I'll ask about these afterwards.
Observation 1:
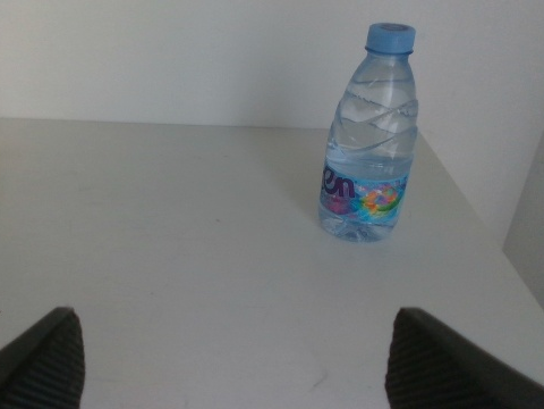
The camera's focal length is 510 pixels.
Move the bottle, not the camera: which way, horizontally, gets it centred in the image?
Left
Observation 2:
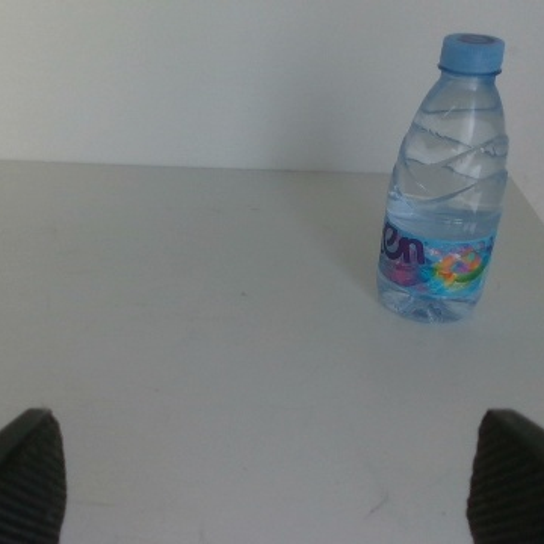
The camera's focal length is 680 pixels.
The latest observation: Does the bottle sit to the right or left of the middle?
Right
